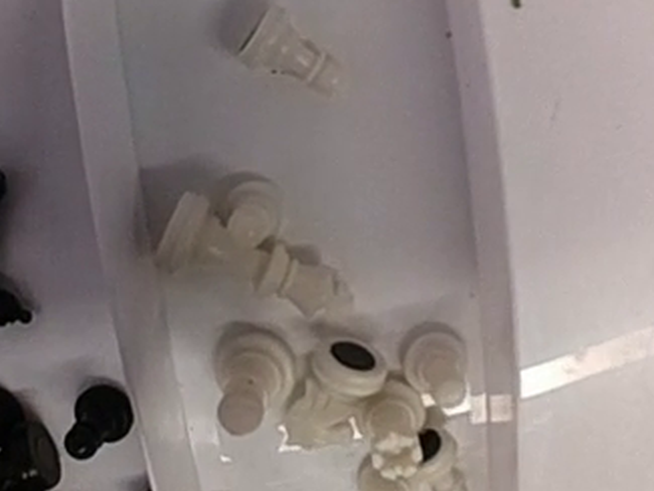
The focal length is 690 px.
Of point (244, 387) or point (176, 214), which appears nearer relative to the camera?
point (176, 214)

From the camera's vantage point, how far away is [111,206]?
0.455 ft

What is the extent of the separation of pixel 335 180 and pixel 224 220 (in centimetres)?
2.7

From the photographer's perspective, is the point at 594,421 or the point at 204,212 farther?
the point at 594,421

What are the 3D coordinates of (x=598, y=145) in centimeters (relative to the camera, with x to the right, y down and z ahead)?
(6.6, -2.3, 15.7)

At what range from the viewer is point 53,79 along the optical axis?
0.508ft

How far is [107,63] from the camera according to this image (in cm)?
14.4

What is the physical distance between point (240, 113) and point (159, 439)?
0.08 meters

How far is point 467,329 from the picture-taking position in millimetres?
167

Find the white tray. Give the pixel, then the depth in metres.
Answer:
(652, 226), 0.161 metres

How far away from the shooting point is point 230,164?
0.520 feet

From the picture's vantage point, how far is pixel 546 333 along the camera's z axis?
167mm

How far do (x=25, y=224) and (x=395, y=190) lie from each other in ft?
0.30

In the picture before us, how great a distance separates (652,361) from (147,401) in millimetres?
129

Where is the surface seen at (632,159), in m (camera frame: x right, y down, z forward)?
(0.076, -0.020, 0.158)

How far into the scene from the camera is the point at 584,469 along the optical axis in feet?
0.57

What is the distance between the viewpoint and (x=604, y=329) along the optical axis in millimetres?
167
